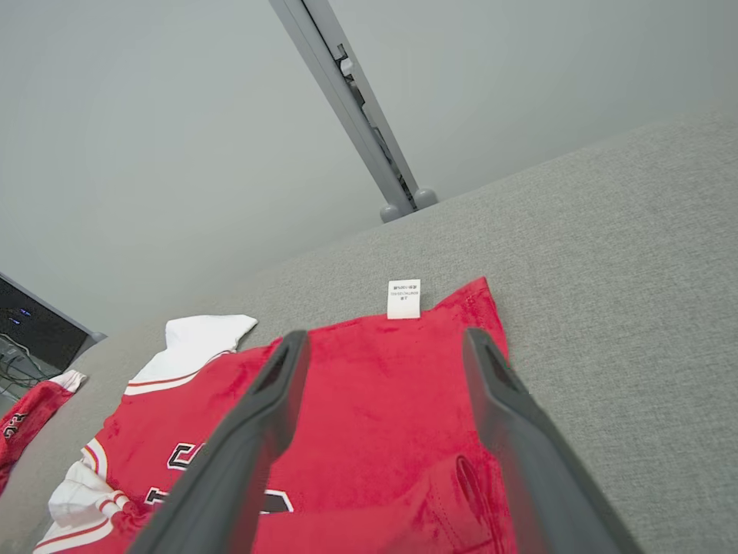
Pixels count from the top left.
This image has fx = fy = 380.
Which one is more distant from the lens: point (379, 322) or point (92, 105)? Point (92, 105)
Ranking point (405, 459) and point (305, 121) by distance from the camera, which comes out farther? Point (305, 121)
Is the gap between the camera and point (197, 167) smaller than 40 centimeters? No
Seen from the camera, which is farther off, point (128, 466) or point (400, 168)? Point (400, 168)
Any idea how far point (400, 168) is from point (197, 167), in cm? 36.8 centimeters
